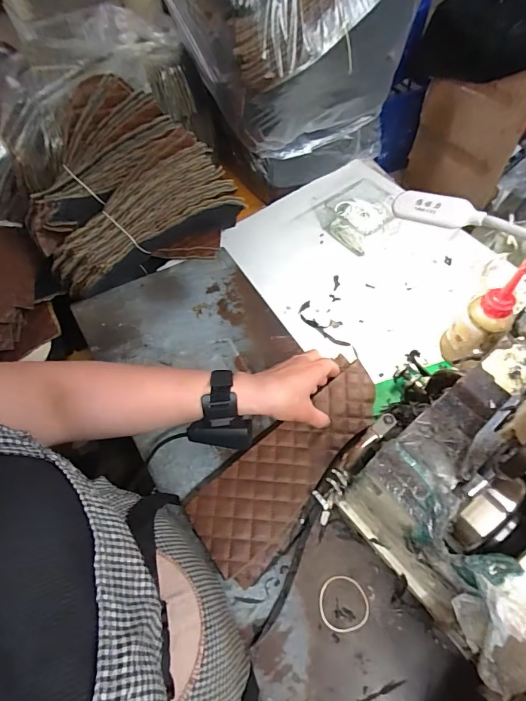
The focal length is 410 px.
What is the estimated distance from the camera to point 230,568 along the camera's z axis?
418 millimetres

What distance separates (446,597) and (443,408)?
0.589 feet

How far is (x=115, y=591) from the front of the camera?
22.1cm

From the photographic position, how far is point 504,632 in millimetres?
298

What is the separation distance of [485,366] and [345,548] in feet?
0.79

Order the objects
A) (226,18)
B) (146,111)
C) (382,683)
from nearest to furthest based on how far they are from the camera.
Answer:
(382,683), (226,18), (146,111)

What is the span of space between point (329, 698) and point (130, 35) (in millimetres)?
941

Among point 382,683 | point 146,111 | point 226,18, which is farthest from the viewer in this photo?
point 146,111

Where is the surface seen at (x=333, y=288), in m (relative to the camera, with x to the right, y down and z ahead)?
(0.107, -0.094, 0.628)

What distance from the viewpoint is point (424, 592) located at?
1.339ft

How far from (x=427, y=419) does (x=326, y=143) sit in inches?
20.96

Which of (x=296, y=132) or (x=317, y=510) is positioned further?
(x=296, y=132)

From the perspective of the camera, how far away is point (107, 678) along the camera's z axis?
189mm

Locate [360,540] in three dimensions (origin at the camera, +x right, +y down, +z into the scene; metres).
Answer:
(0.107, 0.208, 0.450)

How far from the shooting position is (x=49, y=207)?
23.67 inches

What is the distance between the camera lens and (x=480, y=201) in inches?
63.38

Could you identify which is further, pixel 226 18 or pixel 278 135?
pixel 278 135

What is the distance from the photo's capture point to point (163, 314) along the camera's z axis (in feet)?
2.00

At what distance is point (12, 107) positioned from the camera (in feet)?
2.16

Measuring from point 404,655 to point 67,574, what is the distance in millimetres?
354

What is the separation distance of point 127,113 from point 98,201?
0.423ft

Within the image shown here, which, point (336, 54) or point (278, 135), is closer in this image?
point (336, 54)

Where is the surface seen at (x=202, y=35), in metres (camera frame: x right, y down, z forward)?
(-0.082, -0.426, 0.557)
